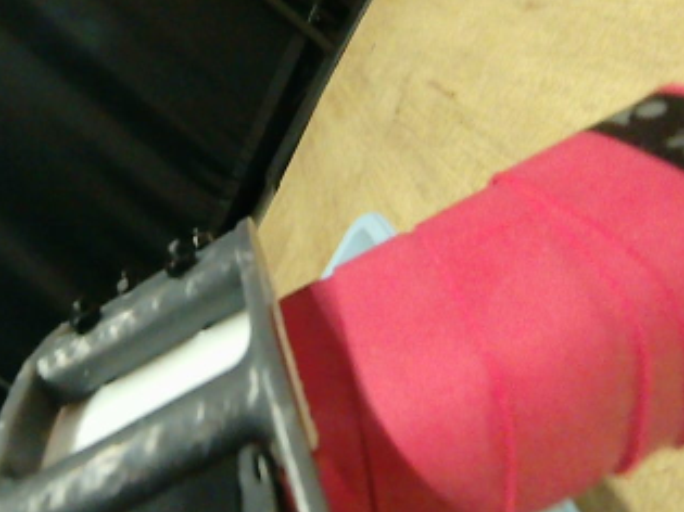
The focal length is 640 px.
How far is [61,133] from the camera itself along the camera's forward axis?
535 millimetres

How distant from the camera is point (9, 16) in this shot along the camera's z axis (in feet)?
1.63

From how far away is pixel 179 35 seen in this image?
54.9 cm

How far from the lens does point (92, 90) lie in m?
0.54

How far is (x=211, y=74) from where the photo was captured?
565 mm

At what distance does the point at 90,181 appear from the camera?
552 millimetres

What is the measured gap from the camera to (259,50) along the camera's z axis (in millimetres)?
573
